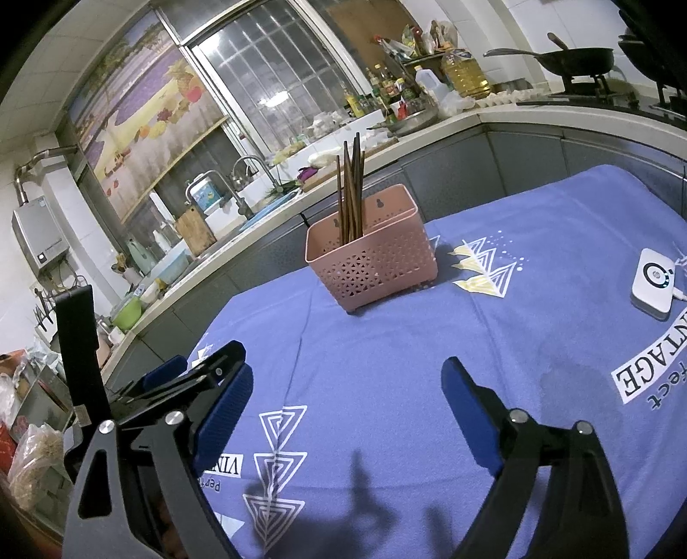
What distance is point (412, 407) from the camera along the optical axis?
9.49 inches

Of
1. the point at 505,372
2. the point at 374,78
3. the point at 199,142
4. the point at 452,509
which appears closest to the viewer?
the point at 452,509

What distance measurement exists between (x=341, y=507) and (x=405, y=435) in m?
0.097

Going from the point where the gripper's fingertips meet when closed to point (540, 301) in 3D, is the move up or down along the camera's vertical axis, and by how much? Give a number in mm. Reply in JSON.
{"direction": "up", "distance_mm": 28}

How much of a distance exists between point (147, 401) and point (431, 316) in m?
0.303

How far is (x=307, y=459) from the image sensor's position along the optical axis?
0.824 feet

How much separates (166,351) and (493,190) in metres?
1.716

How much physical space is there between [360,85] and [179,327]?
156.6cm

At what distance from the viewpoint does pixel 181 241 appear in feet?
4.642

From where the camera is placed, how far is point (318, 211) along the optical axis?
2.871 ft

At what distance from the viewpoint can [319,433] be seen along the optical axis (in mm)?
271

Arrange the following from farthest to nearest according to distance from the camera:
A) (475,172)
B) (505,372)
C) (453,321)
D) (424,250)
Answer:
(475,172), (424,250), (453,321), (505,372)

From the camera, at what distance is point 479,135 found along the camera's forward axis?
0.751 meters

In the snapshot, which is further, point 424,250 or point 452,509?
point 424,250

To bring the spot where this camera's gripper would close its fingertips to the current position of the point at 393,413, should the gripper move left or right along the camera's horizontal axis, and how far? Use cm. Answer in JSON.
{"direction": "right", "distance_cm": 4.8}

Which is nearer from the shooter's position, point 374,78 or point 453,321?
point 453,321

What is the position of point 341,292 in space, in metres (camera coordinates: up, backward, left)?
(0.002, -0.380, 0.005)

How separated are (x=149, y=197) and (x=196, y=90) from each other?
0.744 metres

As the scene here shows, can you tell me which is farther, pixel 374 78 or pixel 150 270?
pixel 150 270

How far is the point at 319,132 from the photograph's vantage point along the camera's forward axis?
118.4 centimetres

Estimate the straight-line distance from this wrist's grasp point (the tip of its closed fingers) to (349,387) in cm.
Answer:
18.7

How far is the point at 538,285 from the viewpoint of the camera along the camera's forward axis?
25.2 cm

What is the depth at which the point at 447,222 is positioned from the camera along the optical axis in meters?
0.465

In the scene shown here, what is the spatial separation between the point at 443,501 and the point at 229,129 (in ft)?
5.477

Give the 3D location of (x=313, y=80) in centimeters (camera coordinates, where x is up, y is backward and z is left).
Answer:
(128.1, -119.7, 19.6)

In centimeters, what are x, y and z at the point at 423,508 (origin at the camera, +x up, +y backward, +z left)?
(-18.0, -16.1, -6.5)

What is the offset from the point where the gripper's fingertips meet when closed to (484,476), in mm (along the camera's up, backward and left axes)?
(-113, -26, -112)
